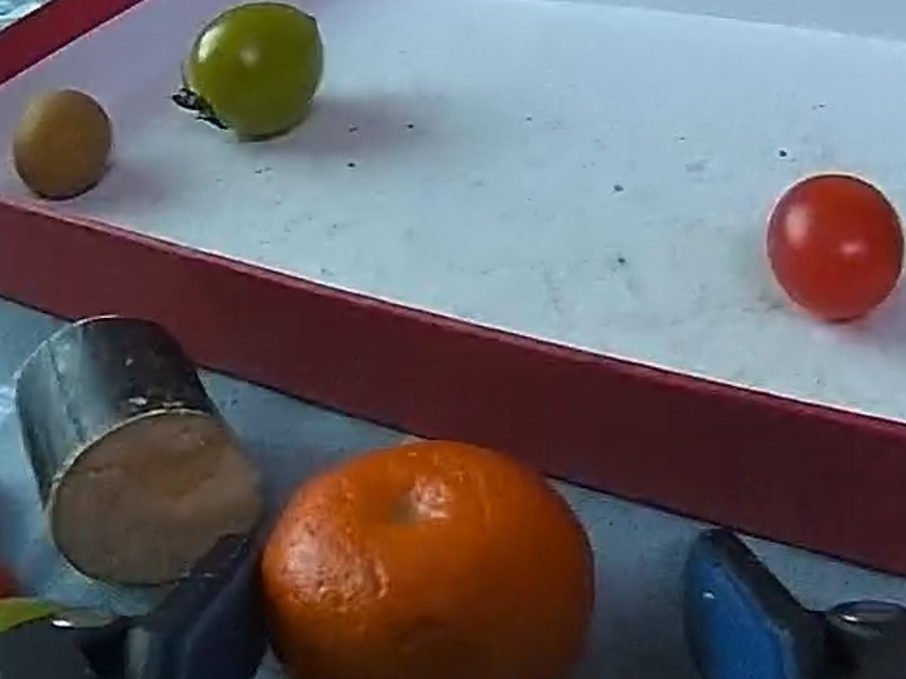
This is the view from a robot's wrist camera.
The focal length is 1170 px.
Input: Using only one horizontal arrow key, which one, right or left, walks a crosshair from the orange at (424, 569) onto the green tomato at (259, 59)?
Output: Left
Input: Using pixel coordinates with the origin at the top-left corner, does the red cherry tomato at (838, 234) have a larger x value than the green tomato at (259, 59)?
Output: Yes
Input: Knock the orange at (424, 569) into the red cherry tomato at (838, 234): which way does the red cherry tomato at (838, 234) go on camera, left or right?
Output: Right
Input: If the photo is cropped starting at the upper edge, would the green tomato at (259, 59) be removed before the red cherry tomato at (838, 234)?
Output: Yes
